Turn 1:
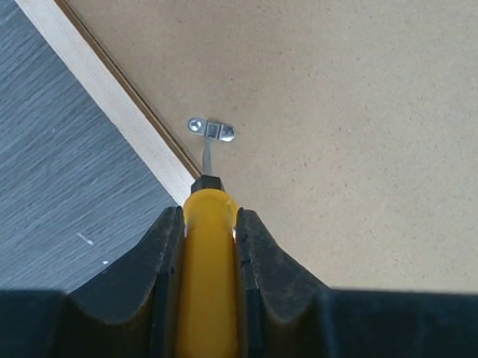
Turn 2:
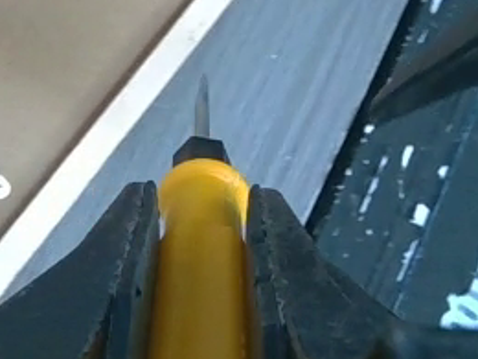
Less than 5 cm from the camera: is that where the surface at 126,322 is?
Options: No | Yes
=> No
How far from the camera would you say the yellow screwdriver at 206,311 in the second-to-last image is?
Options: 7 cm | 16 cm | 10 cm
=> 10 cm
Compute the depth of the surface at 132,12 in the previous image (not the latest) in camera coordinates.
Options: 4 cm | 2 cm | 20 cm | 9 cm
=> 20 cm
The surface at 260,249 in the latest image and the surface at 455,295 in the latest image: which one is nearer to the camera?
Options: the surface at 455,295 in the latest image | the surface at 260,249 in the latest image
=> the surface at 260,249 in the latest image
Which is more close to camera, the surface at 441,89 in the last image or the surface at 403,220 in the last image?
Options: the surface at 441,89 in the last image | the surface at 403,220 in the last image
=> the surface at 441,89 in the last image
